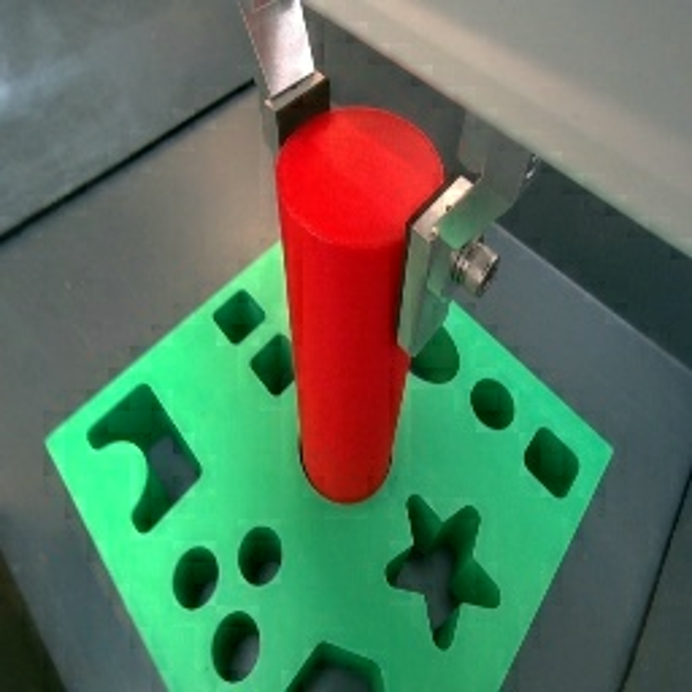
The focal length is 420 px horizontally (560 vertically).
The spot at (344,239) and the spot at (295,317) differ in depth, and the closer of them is the spot at (344,239).
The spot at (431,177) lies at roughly 125 mm from the camera.
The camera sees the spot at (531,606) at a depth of 203 mm.
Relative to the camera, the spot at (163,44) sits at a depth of 430 mm.
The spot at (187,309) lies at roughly 338 mm from the camera.
